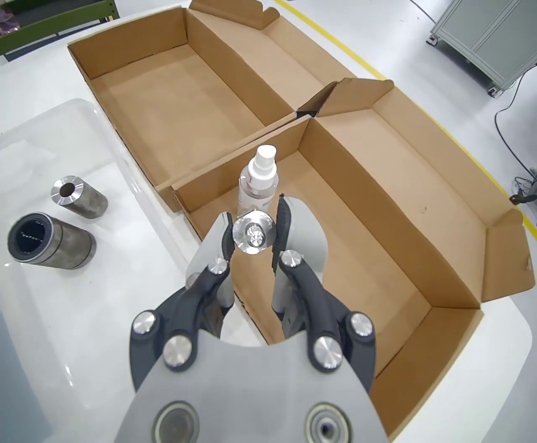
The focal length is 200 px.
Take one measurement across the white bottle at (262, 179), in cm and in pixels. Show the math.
True span ≈ 3.9 cm
Edges: (238, 179), (277, 180)
Span in pixels = √((277 - 238)² + (180 - 179)²) = 39 px
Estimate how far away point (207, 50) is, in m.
0.36
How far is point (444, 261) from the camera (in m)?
0.22
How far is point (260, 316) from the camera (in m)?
0.24
